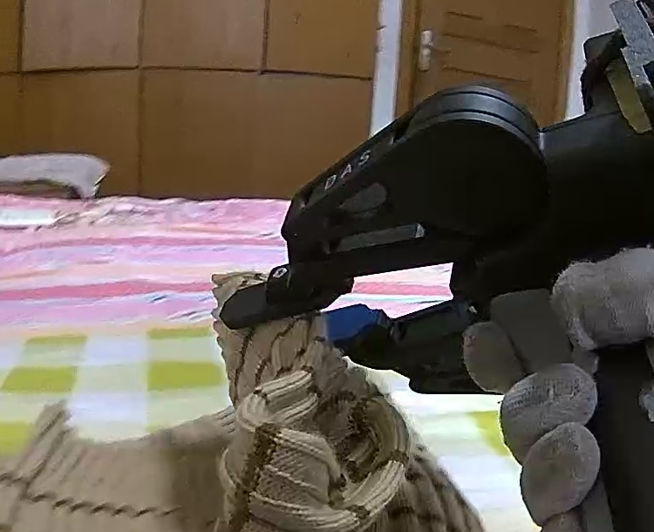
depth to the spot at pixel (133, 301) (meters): 0.678
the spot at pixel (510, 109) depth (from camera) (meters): 0.177
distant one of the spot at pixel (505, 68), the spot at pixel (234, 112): spot at pixel (505, 68)
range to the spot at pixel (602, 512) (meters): 0.137
